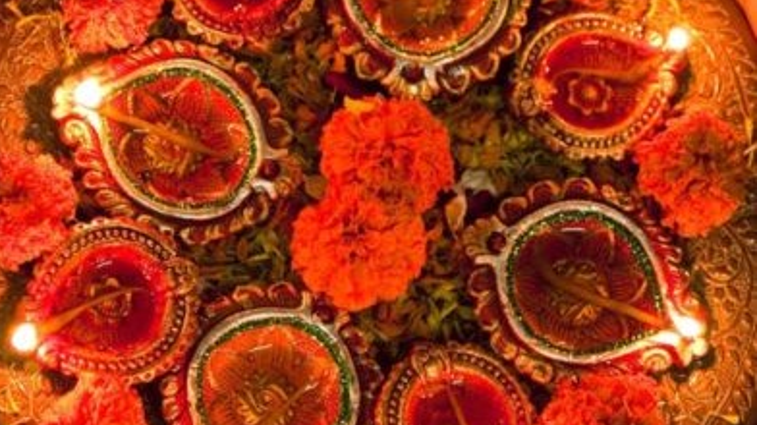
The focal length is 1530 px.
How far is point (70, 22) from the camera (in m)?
0.566
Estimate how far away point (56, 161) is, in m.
0.570
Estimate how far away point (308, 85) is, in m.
0.581
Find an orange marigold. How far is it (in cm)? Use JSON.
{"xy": [389, 151], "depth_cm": 56.5}
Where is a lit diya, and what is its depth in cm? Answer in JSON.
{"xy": [178, 138], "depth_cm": 57.3}
